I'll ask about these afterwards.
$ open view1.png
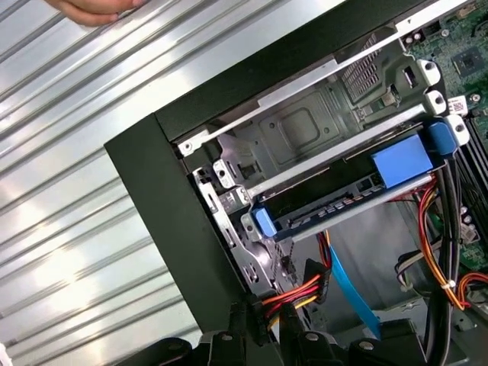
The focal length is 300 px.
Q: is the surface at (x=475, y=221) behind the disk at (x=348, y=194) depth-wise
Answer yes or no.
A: Yes
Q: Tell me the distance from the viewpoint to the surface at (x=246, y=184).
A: ~19.3cm
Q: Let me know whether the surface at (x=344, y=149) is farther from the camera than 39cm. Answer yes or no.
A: No
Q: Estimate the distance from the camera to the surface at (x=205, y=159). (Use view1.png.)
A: ~16.6cm
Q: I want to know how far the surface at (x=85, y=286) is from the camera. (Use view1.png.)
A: ~37.9cm
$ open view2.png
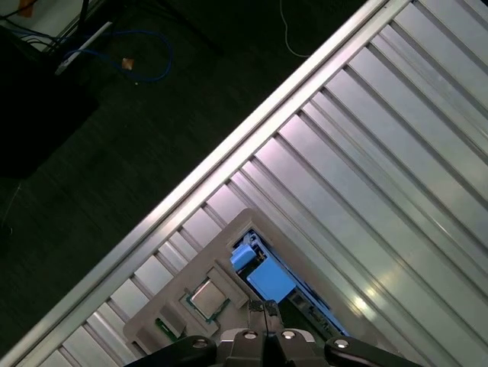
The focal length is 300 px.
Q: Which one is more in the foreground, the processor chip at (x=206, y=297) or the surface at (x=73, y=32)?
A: The processor chip at (x=206, y=297)
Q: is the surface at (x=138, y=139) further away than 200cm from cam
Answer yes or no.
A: No
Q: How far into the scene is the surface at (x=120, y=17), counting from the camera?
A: ~120.7cm
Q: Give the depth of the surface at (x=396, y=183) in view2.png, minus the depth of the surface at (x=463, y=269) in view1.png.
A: 6.5cm
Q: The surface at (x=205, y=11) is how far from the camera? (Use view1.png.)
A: ~32.3cm
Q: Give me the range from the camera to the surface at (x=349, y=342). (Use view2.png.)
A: ~10.8cm
